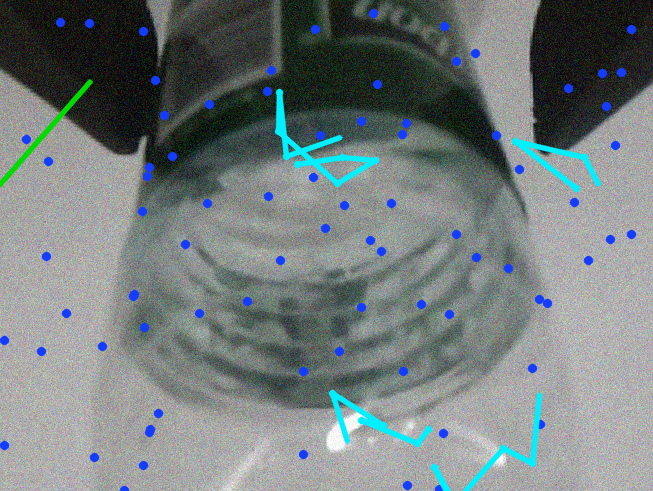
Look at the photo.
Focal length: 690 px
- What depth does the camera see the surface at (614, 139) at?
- approx. 193 millimetres
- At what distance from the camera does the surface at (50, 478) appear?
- approx. 311 millimetres
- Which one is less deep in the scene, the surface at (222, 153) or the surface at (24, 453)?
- the surface at (222, 153)
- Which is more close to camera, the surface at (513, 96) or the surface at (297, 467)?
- the surface at (513, 96)
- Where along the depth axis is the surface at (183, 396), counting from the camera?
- approx. 271 millimetres
